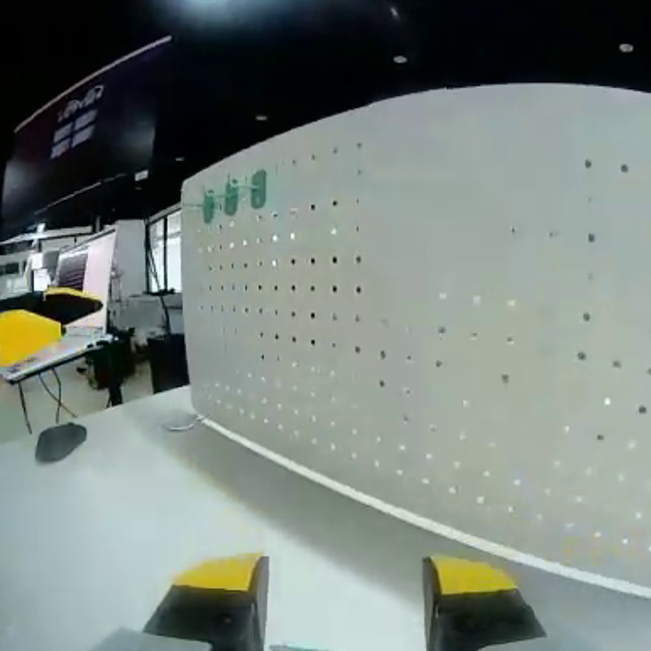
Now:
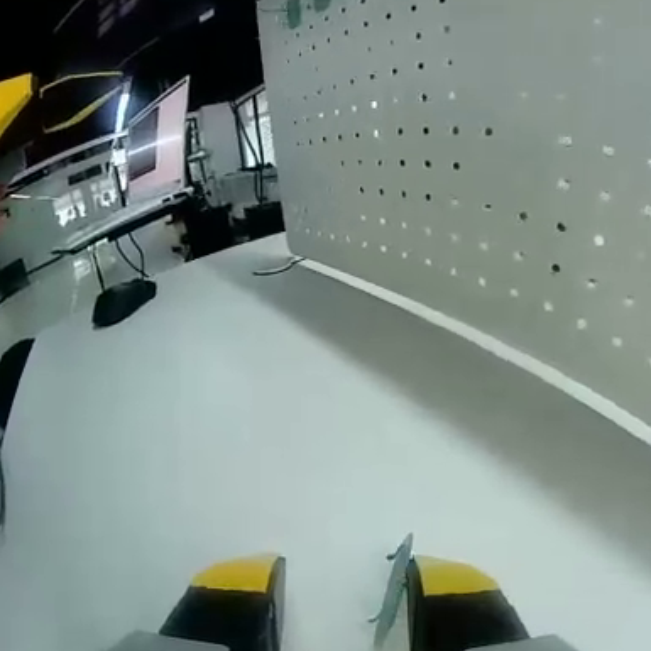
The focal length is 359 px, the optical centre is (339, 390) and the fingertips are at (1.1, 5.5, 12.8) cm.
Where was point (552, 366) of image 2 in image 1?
[398, 507]
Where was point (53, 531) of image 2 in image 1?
[44, 622]
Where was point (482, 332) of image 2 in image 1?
[344, 484]
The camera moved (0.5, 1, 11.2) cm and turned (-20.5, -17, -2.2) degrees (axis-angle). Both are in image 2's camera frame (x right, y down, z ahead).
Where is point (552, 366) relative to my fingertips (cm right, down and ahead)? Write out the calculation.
In image 1: (398, 507)
Lens distortion: too large to triangulate
Estimated depth ≈ 20.4 cm
Right of the camera ≈ 13.8 cm
Down from the camera ≈ -1.6 cm
From the fingertips = (right, down, depth) - fingertips = (13.8, -1.6, 20.4) - (1.1, 5.5, 12.8) = (12.7, -7.1, 7.6) cm
Between the fingers? no
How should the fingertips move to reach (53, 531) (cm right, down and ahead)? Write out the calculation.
In image 1: (44, 622)
Lens distortion: too large to triangulate
Estimated depth ≈ 14.7 cm
Right of the camera ≈ -16.7 cm
Down from the camera ≈ 8.3 cm
From the fingertips = (right, down, depth) - fingertips = (-16.7, 8.3, 14.7) - (1.1, 5.5, 12.8) = (-17.8, 2.8, 1.9) cm
Between the fingers? no
